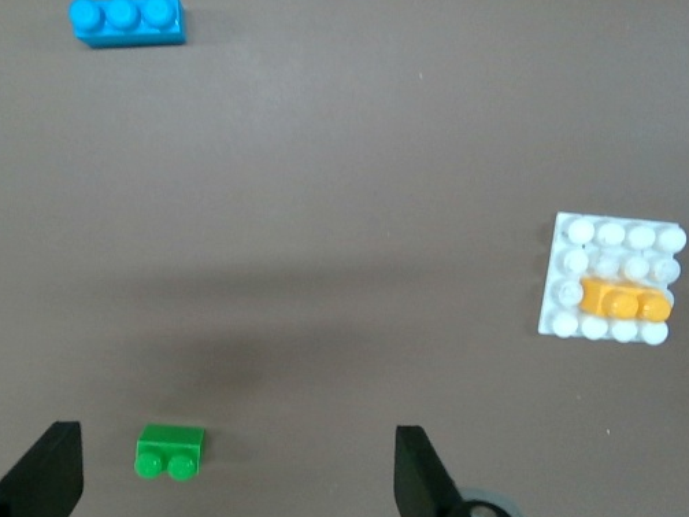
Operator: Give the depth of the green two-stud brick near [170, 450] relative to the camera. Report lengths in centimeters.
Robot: 52.0cm
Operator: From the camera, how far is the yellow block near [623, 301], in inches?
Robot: 19.9in
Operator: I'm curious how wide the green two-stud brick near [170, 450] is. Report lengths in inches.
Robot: 2.5in
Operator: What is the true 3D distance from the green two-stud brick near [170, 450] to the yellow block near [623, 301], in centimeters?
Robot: 46.2cm
